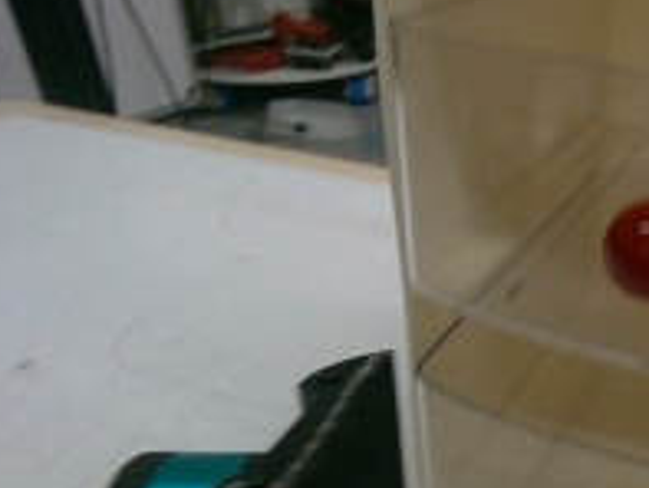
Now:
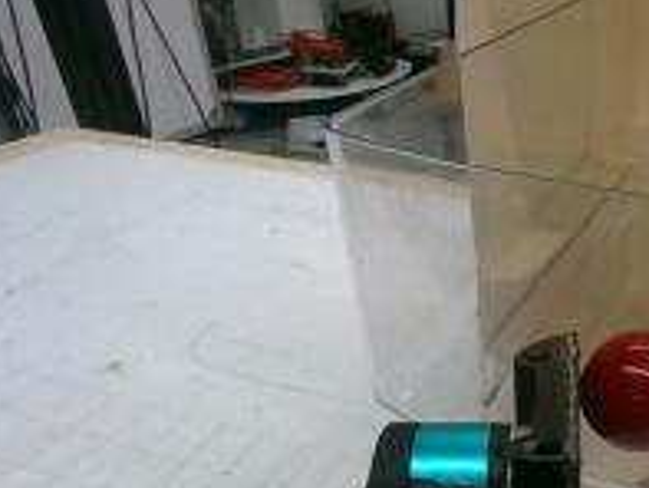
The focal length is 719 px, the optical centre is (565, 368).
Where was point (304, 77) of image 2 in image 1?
[286, 59]
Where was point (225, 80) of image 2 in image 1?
[204, 59]
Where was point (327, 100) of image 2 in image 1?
[309, 83]
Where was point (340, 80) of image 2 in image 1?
[324, 63]
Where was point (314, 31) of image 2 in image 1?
[298, 11]
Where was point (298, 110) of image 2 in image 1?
[279, 93]
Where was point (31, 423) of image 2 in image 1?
out of view
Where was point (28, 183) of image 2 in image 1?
out of view
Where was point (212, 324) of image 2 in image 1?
[142, 321]
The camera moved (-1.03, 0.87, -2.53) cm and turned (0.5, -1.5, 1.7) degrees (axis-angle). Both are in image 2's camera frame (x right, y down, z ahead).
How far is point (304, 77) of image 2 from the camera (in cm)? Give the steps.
Same point in image 1: (286, 59)
Lens distortion: small
Without the rotation = (286, 59) rotated by (-0.5, 1.5, -1.7) degrees = (300, 77)
Shift in x = 300 - 304 = -4 px, too small to triangulate
Estimated depth ≈ 263.7 cm
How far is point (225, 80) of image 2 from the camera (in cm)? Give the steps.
Same point in image 1: (204, 59)
Lens distortion: small
Without the rotation = (204, 59) rotated by (-0.5, 1.5, -1.7) degrees = (220, 81)
Shift in x = 220 - 225 = -5 px, too small to triangulate
Estimated depth ≈ 254.6 cm
